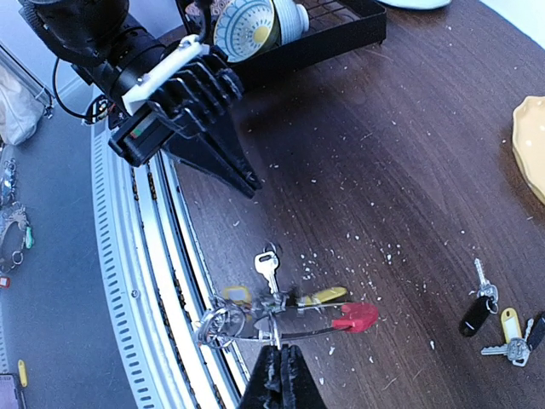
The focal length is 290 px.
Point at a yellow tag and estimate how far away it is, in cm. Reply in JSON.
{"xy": [320, 297], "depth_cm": 27.8}
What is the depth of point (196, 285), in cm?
31.5
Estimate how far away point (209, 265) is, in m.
0.320
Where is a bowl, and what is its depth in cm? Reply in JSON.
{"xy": [247, 29], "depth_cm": 41.6}
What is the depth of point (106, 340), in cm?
30.4
